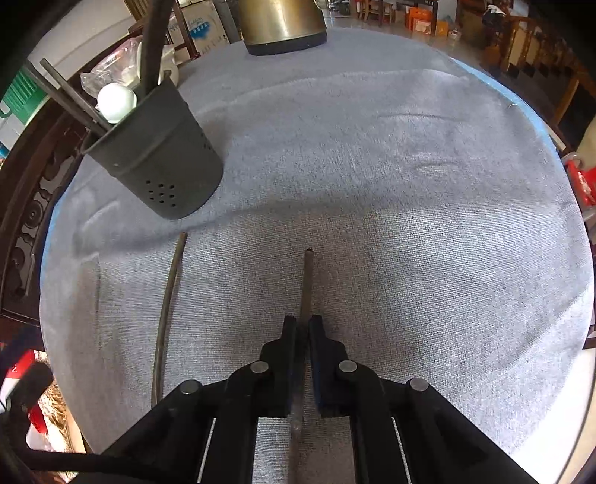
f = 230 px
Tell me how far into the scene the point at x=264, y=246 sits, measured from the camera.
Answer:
Looks like 149 millimeters.
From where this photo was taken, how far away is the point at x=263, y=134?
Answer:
It's about 188 millimeters away.
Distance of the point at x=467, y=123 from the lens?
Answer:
Its depth is about 164 millimeters.
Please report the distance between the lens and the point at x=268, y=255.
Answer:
147 millimeters.
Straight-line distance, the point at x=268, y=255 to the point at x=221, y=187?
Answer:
It comes to 77 millimeters.
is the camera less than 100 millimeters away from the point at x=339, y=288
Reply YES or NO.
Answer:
NO
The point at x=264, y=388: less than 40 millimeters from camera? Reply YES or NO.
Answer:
NO
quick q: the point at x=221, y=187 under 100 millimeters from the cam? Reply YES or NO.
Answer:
NO
